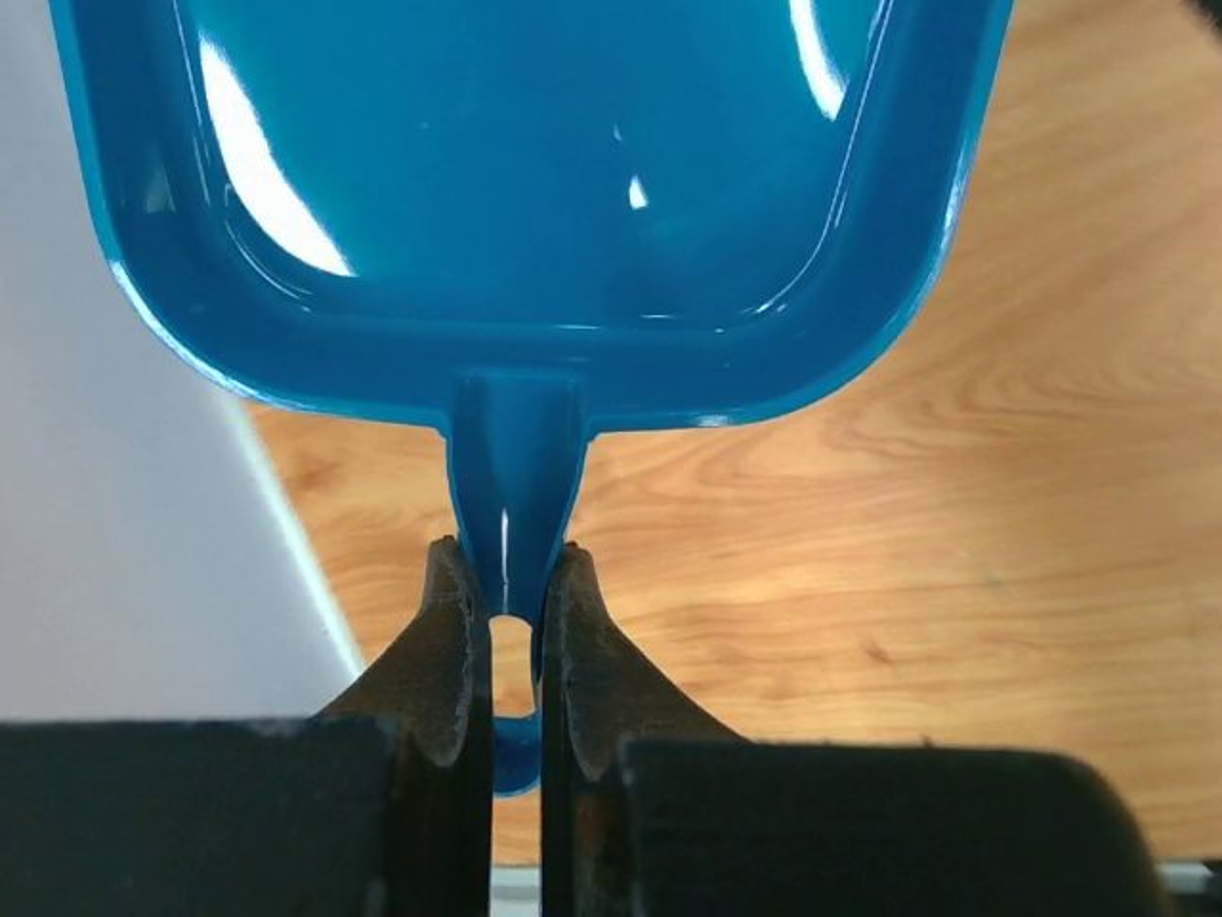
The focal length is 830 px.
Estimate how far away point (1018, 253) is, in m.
0.224
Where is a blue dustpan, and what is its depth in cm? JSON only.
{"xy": [535, 224], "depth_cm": 12.5}
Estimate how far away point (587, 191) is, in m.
0.123
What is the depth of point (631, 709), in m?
0.079
